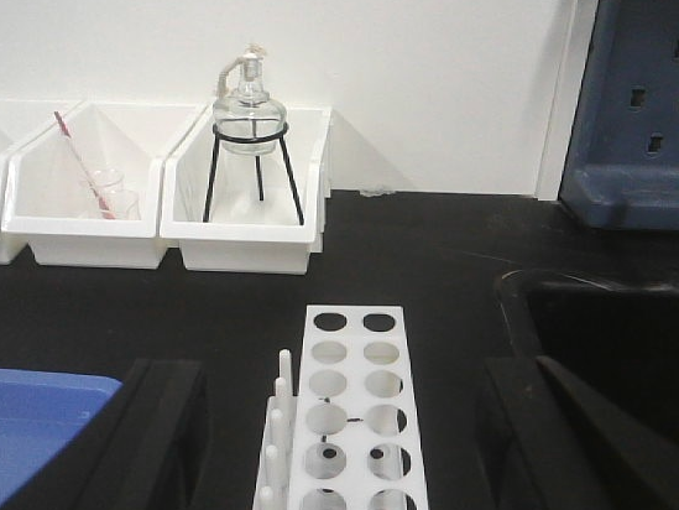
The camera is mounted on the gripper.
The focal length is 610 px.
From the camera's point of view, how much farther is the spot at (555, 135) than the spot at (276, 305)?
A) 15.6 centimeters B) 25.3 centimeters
A) 15.6 centimeters

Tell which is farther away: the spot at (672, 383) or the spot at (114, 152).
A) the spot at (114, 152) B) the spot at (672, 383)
A) the spot at (114, 152)

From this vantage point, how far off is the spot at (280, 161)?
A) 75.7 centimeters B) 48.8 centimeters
A) 75.7 centimeters

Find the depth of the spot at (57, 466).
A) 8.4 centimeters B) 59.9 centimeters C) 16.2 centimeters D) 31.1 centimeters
A) 8.4 centimeters

